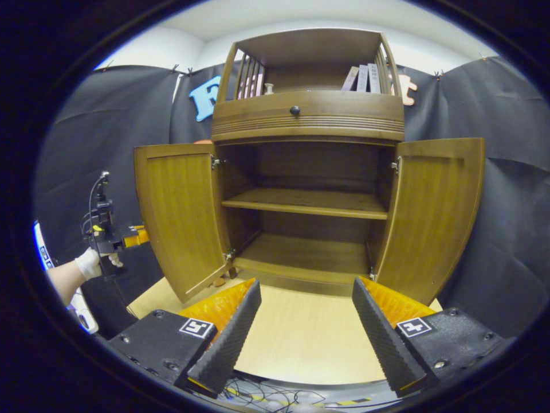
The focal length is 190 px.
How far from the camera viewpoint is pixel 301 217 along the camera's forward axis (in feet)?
2.805

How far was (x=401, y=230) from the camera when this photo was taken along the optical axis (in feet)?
1.183

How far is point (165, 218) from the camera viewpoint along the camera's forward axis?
15.83 inches

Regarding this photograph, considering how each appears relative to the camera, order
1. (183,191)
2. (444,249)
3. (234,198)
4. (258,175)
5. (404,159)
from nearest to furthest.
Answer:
(444,249) < (404,159) < (183,191) < (234,198) < (258,175)

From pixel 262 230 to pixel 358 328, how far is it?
26.81 inches

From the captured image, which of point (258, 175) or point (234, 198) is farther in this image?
point (258, 175)

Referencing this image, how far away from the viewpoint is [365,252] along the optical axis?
69.4 cm

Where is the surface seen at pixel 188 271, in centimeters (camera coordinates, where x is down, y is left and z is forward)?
(21.4, 26.9, 47.4)

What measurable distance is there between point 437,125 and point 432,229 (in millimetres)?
1073

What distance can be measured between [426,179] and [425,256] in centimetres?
16.5

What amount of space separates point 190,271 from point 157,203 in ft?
0.820

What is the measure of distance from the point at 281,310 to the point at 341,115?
69.7 centimetres

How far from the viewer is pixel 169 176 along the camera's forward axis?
15.81 inches

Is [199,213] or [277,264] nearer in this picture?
[199,213]

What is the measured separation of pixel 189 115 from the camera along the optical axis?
0.823 m

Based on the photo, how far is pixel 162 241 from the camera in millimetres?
394

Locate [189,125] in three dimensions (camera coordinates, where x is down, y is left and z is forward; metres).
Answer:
(-0.503, 0.492, 0.845)

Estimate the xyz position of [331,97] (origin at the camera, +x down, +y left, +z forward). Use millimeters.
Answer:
(-327, -132, 380)

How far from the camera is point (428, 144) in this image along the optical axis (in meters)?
0.216

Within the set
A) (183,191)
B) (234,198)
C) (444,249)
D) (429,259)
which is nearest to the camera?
(444,249)

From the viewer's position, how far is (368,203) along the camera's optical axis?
547 millimetres

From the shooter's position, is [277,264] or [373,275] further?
[277,264]

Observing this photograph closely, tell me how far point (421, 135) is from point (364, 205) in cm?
77.7
